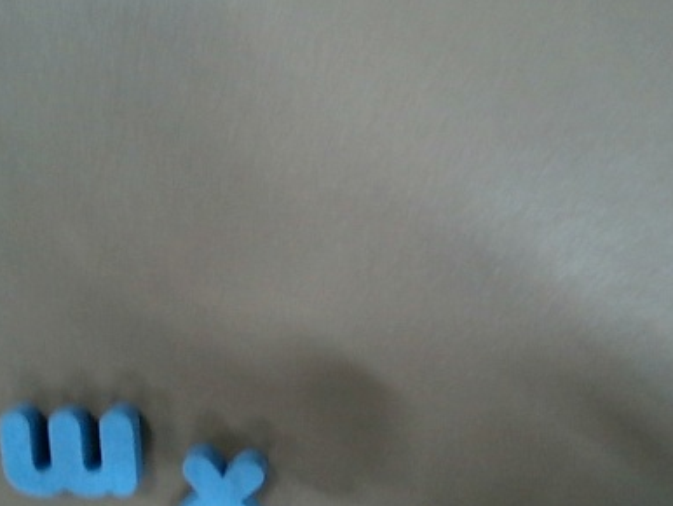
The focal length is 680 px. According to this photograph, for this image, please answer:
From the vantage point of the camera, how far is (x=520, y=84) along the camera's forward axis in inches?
6.77

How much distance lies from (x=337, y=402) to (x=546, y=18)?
110mm

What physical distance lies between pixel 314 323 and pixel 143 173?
0.191ft

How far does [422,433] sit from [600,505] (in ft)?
0.183

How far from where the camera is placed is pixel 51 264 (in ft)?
0.568

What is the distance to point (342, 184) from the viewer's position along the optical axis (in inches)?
6.83

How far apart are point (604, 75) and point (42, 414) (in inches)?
6.72

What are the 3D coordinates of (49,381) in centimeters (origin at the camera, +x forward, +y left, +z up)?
(17.8, 7.8, -3.5)

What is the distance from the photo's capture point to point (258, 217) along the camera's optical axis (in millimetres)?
174

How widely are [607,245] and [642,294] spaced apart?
1.7 cm

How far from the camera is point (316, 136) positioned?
0.563 ft

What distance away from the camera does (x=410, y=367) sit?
0.594ft

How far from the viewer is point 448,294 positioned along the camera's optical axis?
17.9cm

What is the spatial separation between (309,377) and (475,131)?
7.6cm

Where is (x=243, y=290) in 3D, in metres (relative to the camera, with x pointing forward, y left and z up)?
(0.176, 0.025, -0.010)

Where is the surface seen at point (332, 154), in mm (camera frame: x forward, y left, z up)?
(172, 1, 24)

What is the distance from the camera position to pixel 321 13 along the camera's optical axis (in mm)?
167

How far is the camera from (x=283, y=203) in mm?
173

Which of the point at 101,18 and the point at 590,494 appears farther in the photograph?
the point at 590,494
